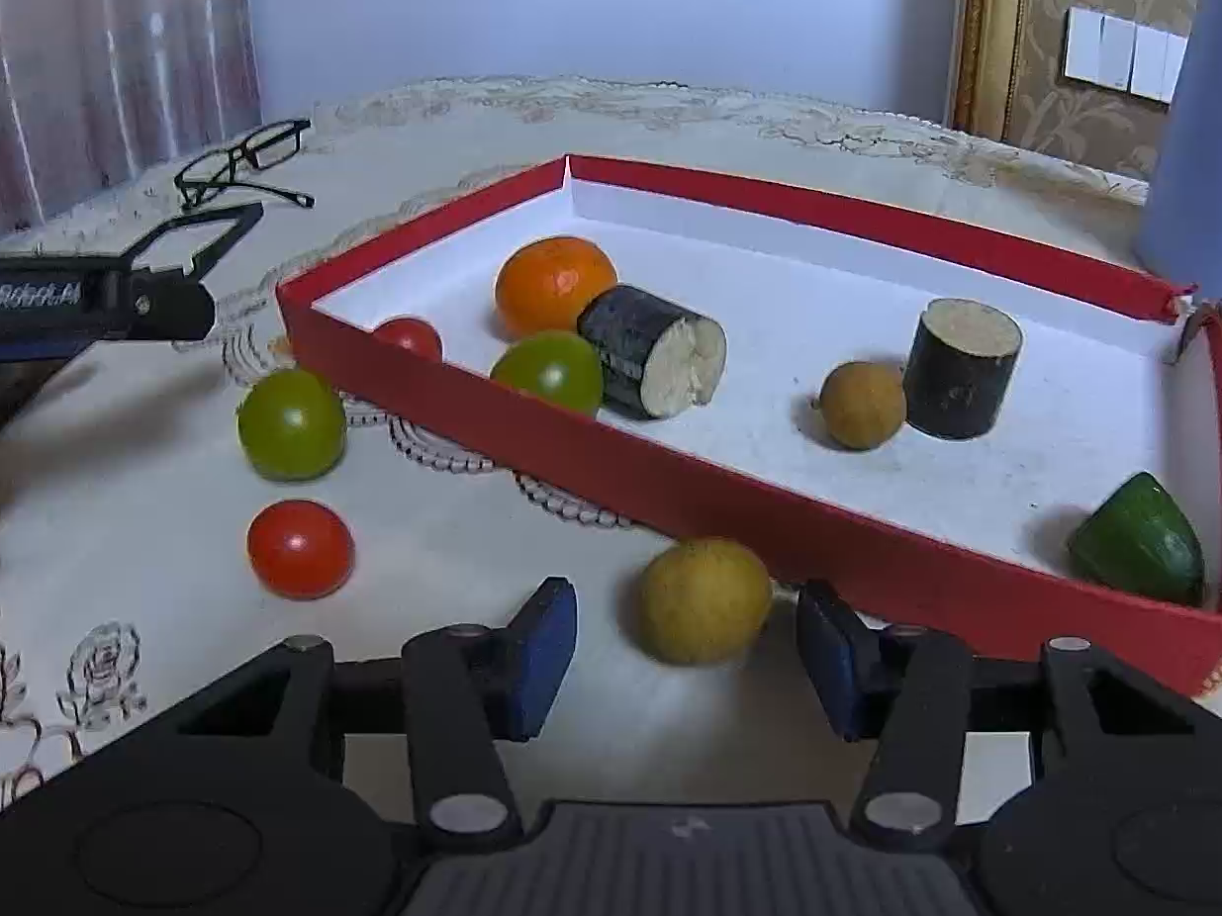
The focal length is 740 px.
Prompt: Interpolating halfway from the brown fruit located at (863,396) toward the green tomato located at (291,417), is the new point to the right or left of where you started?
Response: left

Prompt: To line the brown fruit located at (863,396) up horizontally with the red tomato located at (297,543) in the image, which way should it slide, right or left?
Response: left

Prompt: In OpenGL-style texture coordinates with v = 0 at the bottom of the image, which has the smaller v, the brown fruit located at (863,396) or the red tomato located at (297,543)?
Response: the red tomato

